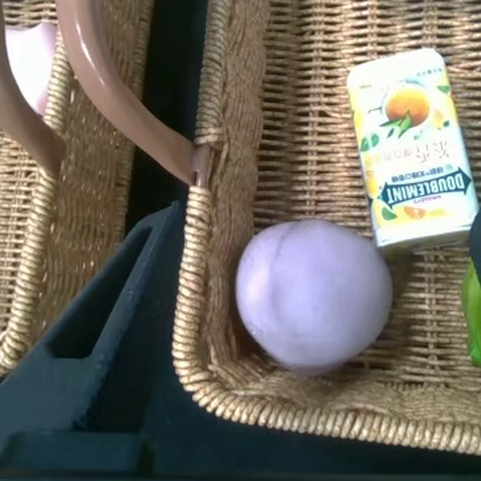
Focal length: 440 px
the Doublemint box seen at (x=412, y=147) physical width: 4.1 cm
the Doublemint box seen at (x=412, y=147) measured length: 8.1 cm
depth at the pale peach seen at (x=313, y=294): 17.0 cm
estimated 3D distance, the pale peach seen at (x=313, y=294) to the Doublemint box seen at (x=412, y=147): 7.2 cm
